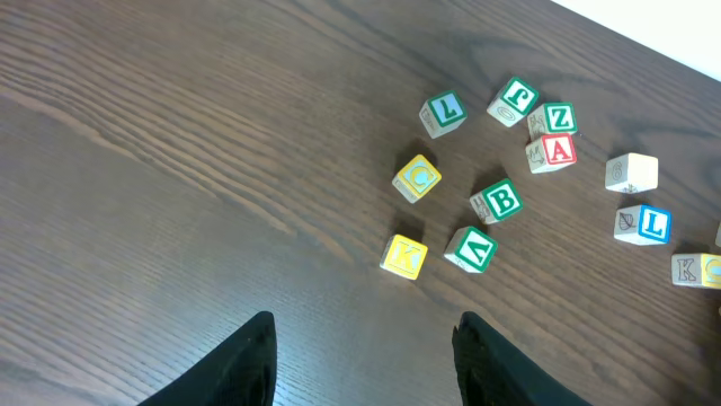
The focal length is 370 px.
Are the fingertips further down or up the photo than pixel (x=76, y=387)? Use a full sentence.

In the photo, the fingertips appear further up.

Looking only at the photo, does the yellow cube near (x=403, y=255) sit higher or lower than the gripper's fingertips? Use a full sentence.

The yellow cube near (x=403, y=255) is higher in the photo.

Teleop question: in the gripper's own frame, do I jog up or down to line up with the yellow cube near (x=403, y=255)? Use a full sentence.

In the gripper's frame, pointing straight at the yellow cube near (x=403, y=255) requires the gripper to move down.

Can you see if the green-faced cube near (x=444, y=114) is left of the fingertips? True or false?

False.

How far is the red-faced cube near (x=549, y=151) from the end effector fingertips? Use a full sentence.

Distance from the claw tips to the red-faced cube near (x=549, y=151) is estimated at 307 mm.

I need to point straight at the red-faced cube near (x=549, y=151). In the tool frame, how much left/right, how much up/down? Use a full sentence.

The sideways and vertical offset from the gripper's axis to the red-faced cube near (x=549, y=151) is 171 mm to the right and 33 mm down.

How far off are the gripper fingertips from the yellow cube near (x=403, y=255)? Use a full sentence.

The separation between the fingertips and the yellow cube near (x=403, y=255) measures 216 mm.

